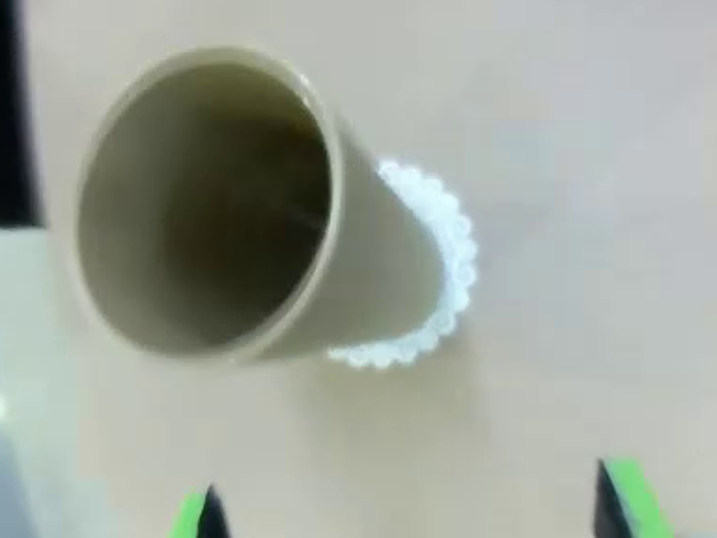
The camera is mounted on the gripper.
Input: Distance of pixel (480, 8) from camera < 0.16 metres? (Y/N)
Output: N.
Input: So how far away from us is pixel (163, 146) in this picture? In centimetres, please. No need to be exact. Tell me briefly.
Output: The depth of pixel (163, 146) is 21 centimetres.
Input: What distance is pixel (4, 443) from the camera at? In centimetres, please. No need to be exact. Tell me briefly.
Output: Measured from the camera, pixel (4, 443) is 153 centimetres away.
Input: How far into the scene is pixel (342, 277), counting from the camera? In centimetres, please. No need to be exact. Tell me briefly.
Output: Pixel (342, 277) lies at roughly 18 centimetres from the camera.
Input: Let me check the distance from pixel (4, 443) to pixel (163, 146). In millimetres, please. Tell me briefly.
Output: Straight-line distance, pixel (4, 443) to pixel (163, 146): 1638 millimetres.
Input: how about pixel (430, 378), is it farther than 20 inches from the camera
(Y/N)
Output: N.
